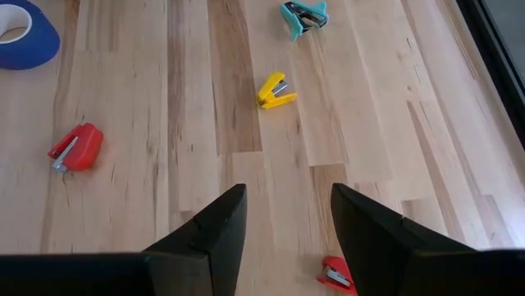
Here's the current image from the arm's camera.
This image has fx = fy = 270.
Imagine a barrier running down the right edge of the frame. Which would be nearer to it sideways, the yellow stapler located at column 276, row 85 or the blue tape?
the yellow stapler
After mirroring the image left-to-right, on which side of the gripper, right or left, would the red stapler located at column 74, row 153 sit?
right
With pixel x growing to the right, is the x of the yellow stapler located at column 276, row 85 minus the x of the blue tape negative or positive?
positive
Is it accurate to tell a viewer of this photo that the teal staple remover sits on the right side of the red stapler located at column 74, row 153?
yes
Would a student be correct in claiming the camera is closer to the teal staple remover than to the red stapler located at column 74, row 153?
no
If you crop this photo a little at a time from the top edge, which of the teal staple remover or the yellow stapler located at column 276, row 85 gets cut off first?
the teal staple remover
